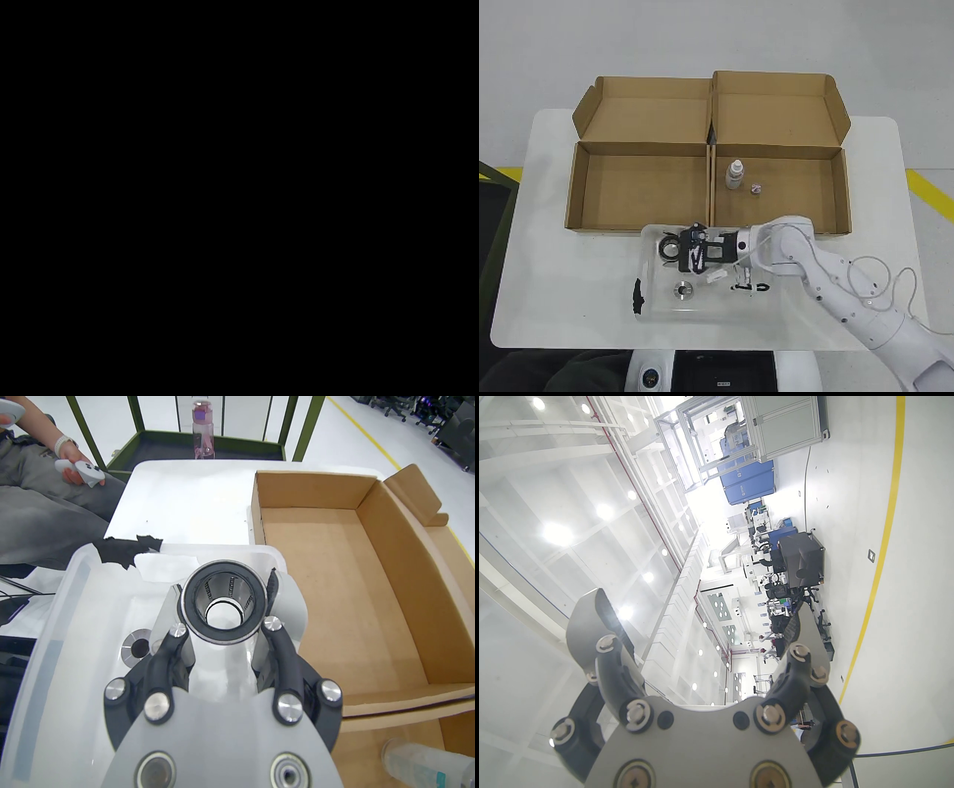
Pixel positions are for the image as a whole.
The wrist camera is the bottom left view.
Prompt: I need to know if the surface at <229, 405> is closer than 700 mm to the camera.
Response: no

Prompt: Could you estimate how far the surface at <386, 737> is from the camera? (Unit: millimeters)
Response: 174 mm

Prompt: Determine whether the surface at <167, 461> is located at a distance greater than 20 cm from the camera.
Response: yes

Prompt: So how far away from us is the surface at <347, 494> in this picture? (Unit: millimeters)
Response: 305 mm

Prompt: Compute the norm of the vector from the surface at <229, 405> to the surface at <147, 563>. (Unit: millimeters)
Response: 1874 mm

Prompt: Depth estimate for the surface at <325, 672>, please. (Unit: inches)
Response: 8.1 in

